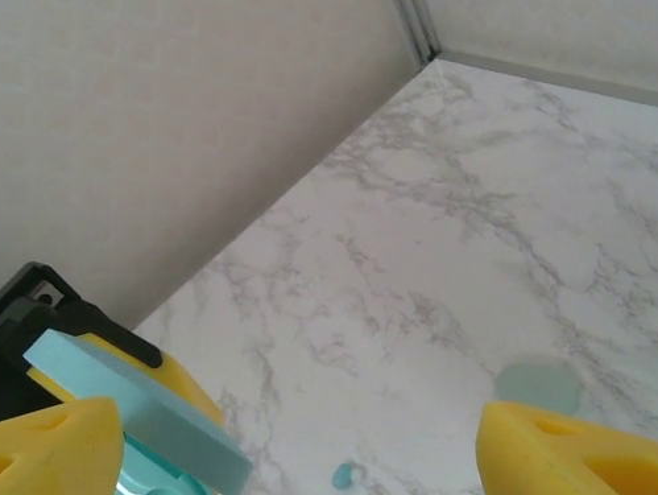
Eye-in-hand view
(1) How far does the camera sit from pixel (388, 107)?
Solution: 0.788 m.
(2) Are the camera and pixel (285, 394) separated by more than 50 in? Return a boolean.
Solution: False
